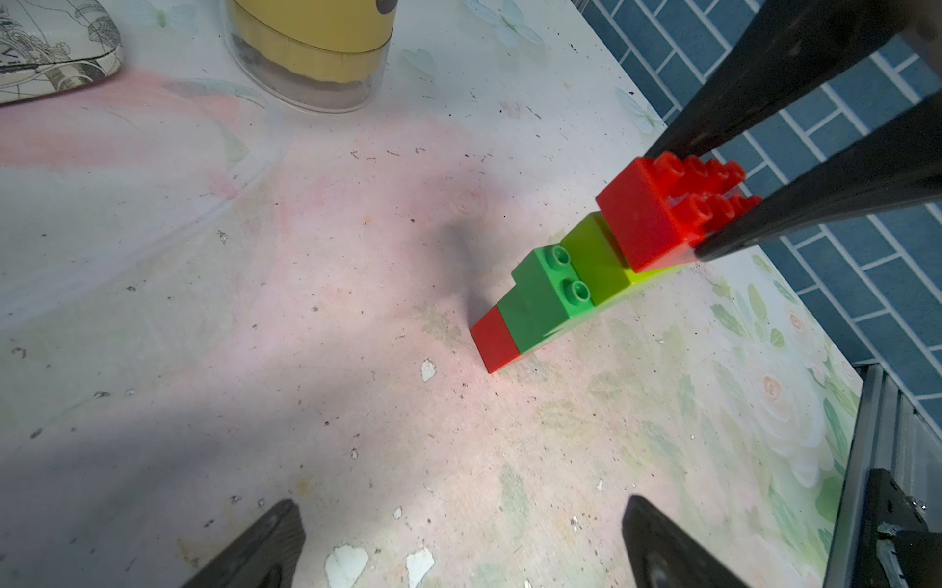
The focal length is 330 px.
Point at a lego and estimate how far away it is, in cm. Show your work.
Location: (668, 201)
Endpoints: (634, 160), (705, 238)
Span in the image = sqrt((705 - 634)**2 + (238 - 160)**2) = 105 px
Real span ~ 3.1 cm
Distance from the camera = focal length * real span / span in the image = 330 * 3.1 / 105 = 9.7 cm
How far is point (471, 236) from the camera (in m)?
0.256
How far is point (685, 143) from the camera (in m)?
0.101
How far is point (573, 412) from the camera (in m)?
0.233
